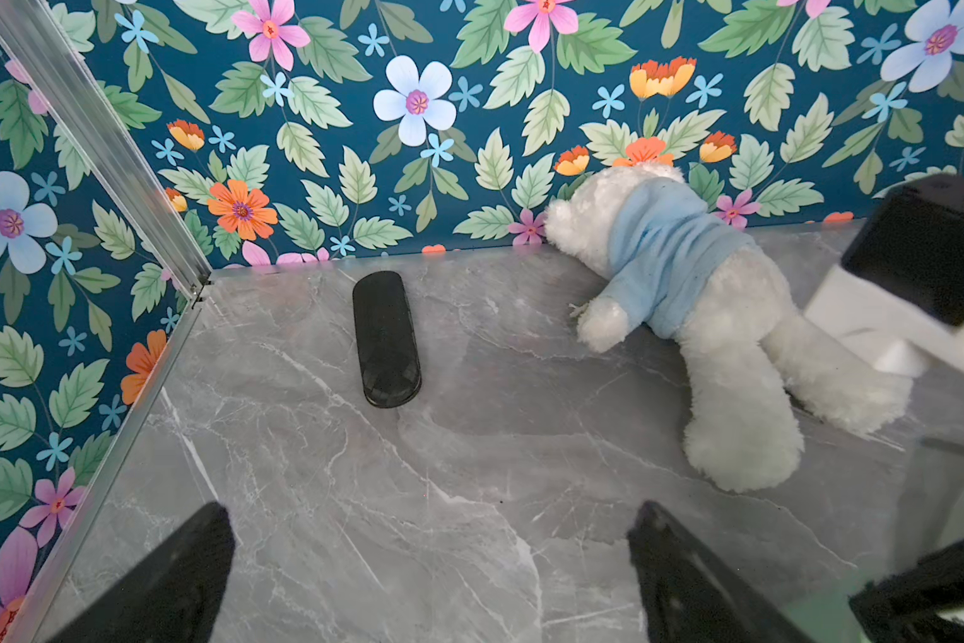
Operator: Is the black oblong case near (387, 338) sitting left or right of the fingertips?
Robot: left
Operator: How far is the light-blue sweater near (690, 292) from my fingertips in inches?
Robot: around 13.1 inches
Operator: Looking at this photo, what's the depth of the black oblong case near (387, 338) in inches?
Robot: around 16.9 inches
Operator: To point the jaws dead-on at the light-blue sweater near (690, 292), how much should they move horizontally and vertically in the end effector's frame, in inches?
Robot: 8.3 inches to the right, 3.0 inches down
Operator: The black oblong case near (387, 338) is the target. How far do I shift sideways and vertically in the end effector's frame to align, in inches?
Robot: 2.0 inches to the left, 6.0 inches down
